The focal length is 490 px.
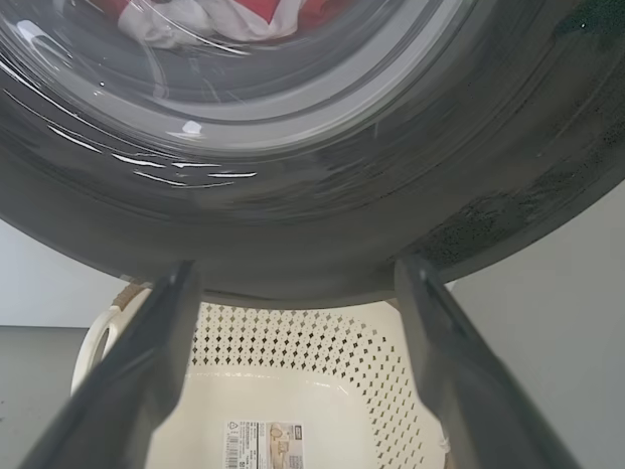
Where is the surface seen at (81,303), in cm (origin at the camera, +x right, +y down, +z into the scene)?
(-23.9, 7.2, 49.7)

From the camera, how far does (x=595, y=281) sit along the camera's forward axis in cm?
80.2

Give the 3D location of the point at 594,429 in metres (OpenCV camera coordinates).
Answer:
(0.344, 0.239, 0.599)

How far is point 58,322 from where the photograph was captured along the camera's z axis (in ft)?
1.70

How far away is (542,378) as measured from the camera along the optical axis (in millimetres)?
639

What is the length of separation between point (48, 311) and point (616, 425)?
2.234 feet

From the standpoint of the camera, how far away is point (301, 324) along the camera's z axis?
0.52 meters

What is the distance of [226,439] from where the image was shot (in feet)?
1.63

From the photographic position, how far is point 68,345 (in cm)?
53.7

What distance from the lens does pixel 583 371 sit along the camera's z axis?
2.166 feet

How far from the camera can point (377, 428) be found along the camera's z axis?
1.691 feet

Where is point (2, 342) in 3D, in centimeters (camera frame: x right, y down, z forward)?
(-34.1, 12.0, 52.4)

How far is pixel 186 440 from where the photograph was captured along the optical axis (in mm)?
487

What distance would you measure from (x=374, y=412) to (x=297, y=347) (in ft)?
0.35
